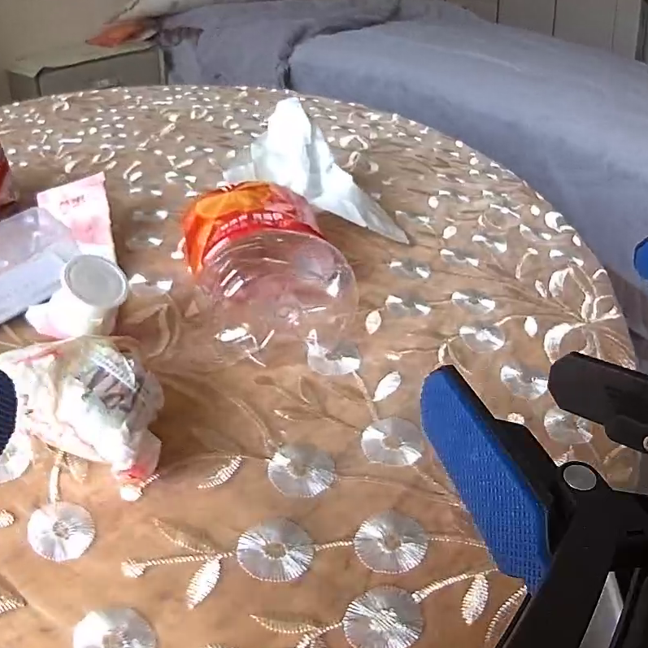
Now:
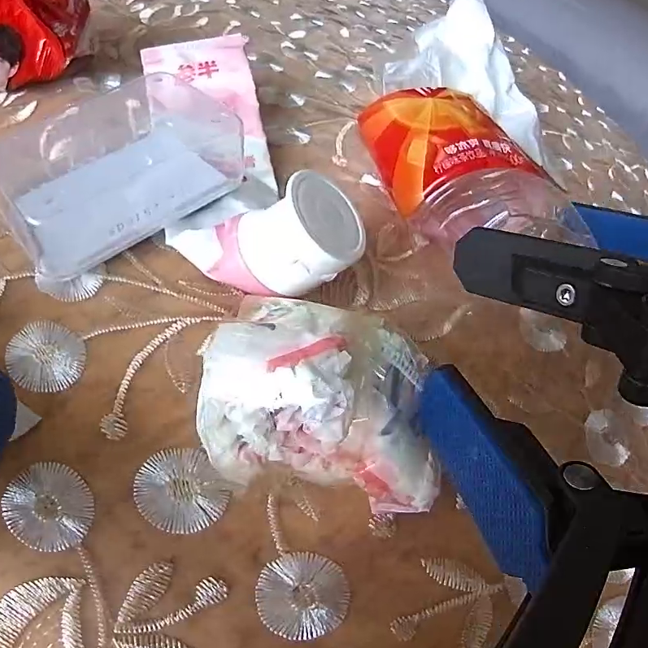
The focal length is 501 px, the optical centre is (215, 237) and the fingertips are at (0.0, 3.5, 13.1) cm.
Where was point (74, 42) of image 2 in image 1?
out of view
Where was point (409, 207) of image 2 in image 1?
[197, 277]
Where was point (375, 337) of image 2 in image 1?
[90, 349]
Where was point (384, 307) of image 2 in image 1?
[177, 349]
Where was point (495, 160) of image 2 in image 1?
[255, 228]
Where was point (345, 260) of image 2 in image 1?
[104, 309]
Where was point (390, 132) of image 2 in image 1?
[194, 224]
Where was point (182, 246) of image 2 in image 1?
[28, 316]
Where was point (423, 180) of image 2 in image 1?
[202, 254]
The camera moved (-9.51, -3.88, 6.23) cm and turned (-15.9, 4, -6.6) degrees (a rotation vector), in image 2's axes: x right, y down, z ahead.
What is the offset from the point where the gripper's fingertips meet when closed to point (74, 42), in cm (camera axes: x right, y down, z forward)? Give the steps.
Same point in image 1: out of view, so can't triangulate
Depth by eye ≈ 22.5 cm
Right of the camera ≈ -6.9 cm
Down from the camera ≈ -9.5 cm
From the fingertips = (right, down, depth) − fingertips = (-6.9, -9.5, 22.5) − (0.0, 3.5, 13.1) = (-6.9, -13.0, 9.4) cm
Between the fingers? no
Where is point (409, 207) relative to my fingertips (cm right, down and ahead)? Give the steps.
Same point in image 1: (197, 277)
Lens distortion: small
With the camera's turn undone = (197, 277) rotated by (15.9, -4, 6.6) degrees = (165, 132)
Parallax in x = 165 − 409 = -244 px
Pixels from centre = 165 − 215 = -50 px
Depth = (focal length × move right − pixels from centre × move ahead) ÷ parallax = (501 × (-9.51) − (-50) × 6.23) ÷ (-244) = (-4764.51 − (-311.5)) ÷ (-244) = -4453.01 ÷ (-244) = 18.3 cm
Right of the camera ≈ 7.4 cm
Down from the camera ≈ -1.2 cm
From the fingertips = (right, down, depth) − fingertips = (7.4, -1.2, 18.3) − (0.0, 3.5, 13.1) = (7.4, -4.7, 5.2) cm
Between the fingers? no
